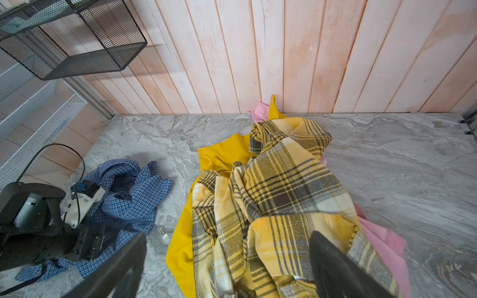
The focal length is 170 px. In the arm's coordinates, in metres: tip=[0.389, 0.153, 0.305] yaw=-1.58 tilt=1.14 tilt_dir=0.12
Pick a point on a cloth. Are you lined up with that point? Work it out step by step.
Cloth: at (125, 210)
Spot straight below the gripper: (261, 265)
Offset right in the picture ≈ -0.314 m
Offset up in the picture ≈ 0.114 m
Picture right, in the arm's axes = (cos(yaw), sin(yaw)) = (cos(-1.58), sin(-1.58)) = (-0.009, -1.000)
Picture up, in the arm's axes = (-sin(yaw), cos(yaw)) = (1.000, -0.009)
Move = offset right * picture right + offset up * picture up = -0.314 * (-0.009, -1.000) + 0.114 * (1.000, -0.009) = (0.117, 0.313) m
New position = tip + move = (0.389, 0.153) + (0.117, 0.313) = (0.506, 0.466) m
Length of the move = sqrt(0.117^2 + 0.313^2) = 0.334 m
Lined up (within 0.02 m)? 0.334 >= 0.02, so no
